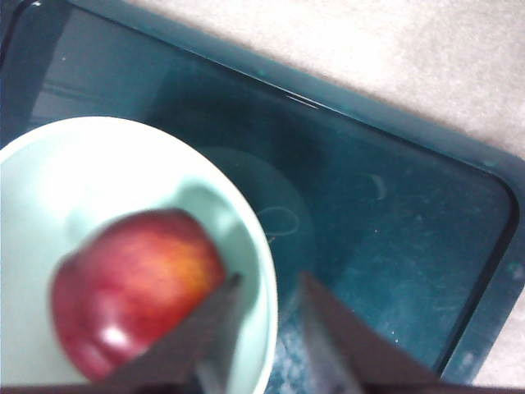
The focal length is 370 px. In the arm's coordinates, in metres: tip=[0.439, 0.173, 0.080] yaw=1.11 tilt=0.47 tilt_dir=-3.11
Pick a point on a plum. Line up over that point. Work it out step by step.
Plum: pixel (135, 283)
Spot straight below the gripper: (272, 284)
Offset right in the picture ≈ -0.039 m
Offset up in the picture ≈ 0.002 m
Picture right, in the arm's axes = (cos(yaw), sin(yaw)) = (cos(1.11), sin(1.11)) = (0.445, 0.896)
Picture up, in the arm's axes = (-sin(yaw), cos(yaw)) = (-0.896, 0.445)
Move = offset right × picture right + offset up × picture up = -0.039 × (0.445, 0.896) + 0.002 × (-0.896, 0.445) = (-0.019, -0.034) m
Goal = tip + move = (0.439, 0.173) + (-0.019, -0.034) = (0.420, 0.139) m
Length of the move = √((-0.019)² + (-0.034)²) = 0.039 m
Lined up before moving (within 0.02 m)? 0.039 ≥ 0.02, so no
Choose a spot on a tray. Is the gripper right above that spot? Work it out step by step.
Tray: pixel (369, 206)
Spot straight below the gripper: (272, 284)
Offset right in the picture ≈ 0.032 m
Offset up in the picture ≈ 0.027 m
Picture right, in the arm's axes = (cos(yaw), sin(yaw)) = (cos(1.11), sin(1.11)) = (0.445, 0.896)
Picture up, in the arm's axes = (-sin(yaw), cos(yaw)) = (-0.896, 0.445)
Move = offset right × picture right + offset up × picture up = 0.032 × (0.445, 0.896) + 0.027 × (-0.896, 0.445) = (-0.010, 0.041) m
Goal = tip + move = (0.439, 0.173) + (-0.010, 0.041) = (0.429, 0.214) m
Length of the move = √((-0.010)² + 0.041²) = 0.042 m
Lined up (within 0.02 m)? 0.042 ≥ 0.02, so no
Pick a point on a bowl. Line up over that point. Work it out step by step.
Bowl: pixel (49, 164)
Spot straight below the gripper: (272, 284)
Offset right in the picture ≈ -0.074 m
Offset up in the picture ≈ 0.039 m
Picture right, in the arm's axes = (cos(yaw), sin(yaw)) = (cos(1.11), sin(1.11)) = (0.445, 0.896)
Picture up, in the arm's axes = (-sin(yaw), cos(yaw)) = (-0.896, 0.445)
Move = offset right × picture right + offset up × picture up = -0.074 × (0.445, 0.896) + 0.039 × (-0.896, 0.445) = (-0.068, -0.049) m
Goal = tip + move = (0.439, 0.173) + (-0.068, -0.049) = (0.371, 0.124) m
Length of the move = √((-0.068)² + (-0.049)²) = 0.084 m
Lined up before moving (within 0.02 m)? 0.084 ≥ 0.02, so no
